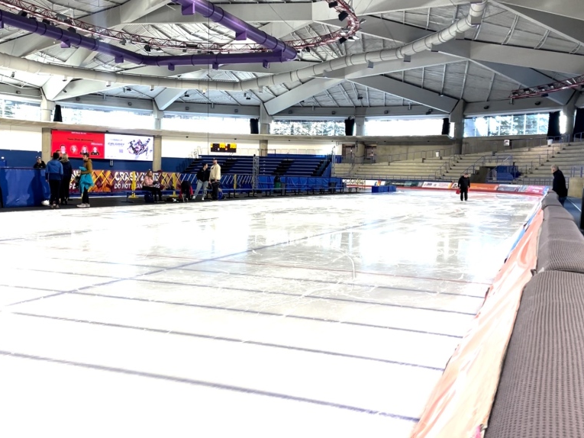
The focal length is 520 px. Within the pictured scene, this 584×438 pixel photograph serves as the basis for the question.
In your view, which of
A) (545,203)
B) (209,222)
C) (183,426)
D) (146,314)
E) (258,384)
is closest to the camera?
(183,426)

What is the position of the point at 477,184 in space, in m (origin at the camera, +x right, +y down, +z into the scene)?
(12.01, -2.26, 34.14)

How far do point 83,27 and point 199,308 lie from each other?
19192 millimetres

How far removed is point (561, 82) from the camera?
1232 inches

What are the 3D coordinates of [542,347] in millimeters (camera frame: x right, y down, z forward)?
(595, 307, 1261)

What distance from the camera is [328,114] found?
45065mm

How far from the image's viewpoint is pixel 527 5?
60.0ft

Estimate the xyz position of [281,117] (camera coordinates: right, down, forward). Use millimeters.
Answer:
(-958, -8900, 45159)

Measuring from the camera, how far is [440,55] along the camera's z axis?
2874 centimetres

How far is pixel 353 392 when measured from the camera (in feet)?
7.49

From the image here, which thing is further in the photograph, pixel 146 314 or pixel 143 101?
pixel 143 101

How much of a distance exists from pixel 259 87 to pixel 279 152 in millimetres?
9828

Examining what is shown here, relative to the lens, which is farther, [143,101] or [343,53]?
[143,101]

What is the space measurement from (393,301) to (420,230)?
5779 millimetres

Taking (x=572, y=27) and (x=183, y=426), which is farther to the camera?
(x=572, y=27)

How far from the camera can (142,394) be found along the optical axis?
2.17 m

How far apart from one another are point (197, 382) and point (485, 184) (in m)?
34.6

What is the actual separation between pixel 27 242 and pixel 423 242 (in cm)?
558

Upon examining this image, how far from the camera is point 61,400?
2094mm

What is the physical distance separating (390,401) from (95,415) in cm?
119

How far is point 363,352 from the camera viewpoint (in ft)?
9.30

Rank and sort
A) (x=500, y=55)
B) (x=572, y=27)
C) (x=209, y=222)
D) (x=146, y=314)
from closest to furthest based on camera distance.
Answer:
(x=146, y=314), (x=209, y=222), (x=572, y=27), (x=500, y=55)

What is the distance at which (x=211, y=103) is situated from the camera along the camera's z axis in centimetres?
4361
